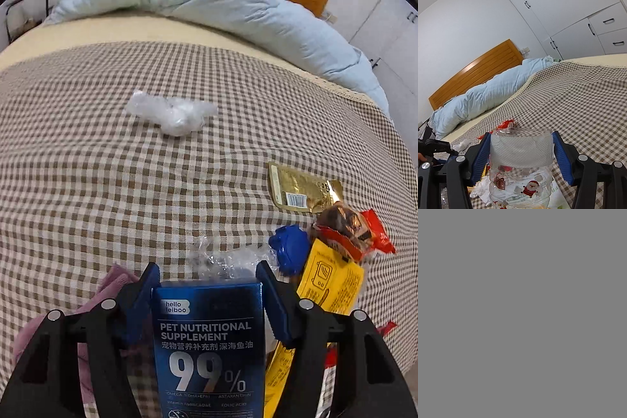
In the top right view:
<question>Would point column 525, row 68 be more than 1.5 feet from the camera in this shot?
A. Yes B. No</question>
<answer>A.</answer>
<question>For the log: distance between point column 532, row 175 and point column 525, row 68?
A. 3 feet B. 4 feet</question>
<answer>A.</answer>
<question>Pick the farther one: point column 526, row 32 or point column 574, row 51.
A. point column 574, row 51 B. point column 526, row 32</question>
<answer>B.</answer>
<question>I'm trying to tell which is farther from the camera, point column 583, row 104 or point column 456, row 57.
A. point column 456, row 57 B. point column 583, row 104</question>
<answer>A.</answer>
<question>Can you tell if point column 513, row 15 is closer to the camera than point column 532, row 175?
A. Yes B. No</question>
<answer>B.</answer>
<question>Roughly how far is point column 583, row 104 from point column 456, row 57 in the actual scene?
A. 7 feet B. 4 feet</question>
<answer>A.</answer>
